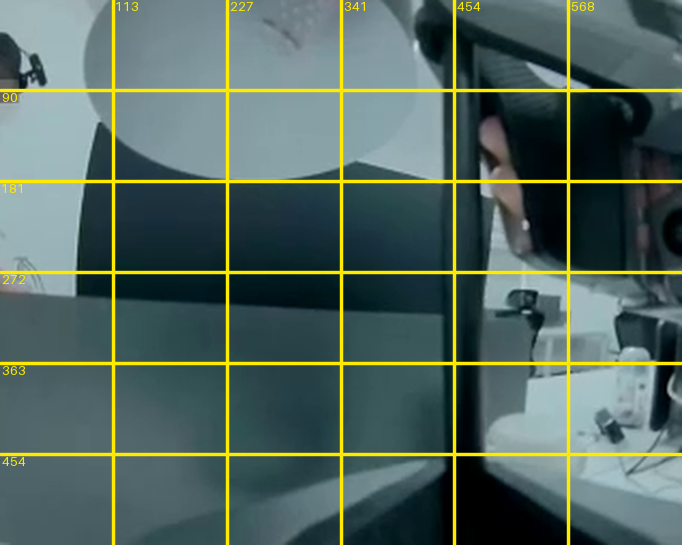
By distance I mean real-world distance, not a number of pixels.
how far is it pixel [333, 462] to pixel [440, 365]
~13.8 cm.
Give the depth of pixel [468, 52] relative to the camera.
~9.4 cm.
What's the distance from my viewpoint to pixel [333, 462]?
~27.8 cm.
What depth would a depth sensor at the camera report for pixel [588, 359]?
~329.3 cm.
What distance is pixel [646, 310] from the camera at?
~9.8 cm.
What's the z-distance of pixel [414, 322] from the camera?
~29.4 cm.
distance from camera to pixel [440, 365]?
~29.6 cm.
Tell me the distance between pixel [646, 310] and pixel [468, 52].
~12.9 cm.
